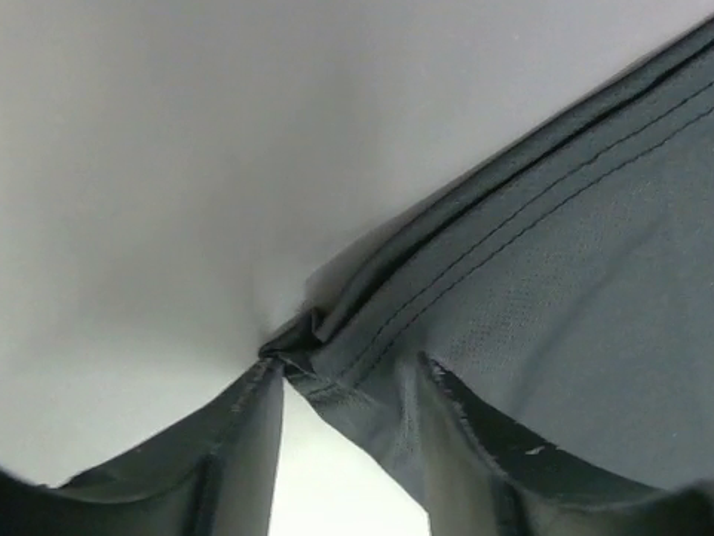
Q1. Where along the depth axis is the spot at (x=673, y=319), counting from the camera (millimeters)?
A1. About 165 mm.

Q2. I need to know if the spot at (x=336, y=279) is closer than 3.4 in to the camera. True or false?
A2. False.

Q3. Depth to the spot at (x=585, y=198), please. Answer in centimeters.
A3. About 13.3 cm.

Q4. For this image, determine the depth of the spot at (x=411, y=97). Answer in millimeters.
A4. About 112 mm.

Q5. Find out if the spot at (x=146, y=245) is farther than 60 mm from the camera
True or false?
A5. True.

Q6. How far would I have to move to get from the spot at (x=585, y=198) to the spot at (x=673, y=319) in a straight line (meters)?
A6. About 0.058 m.

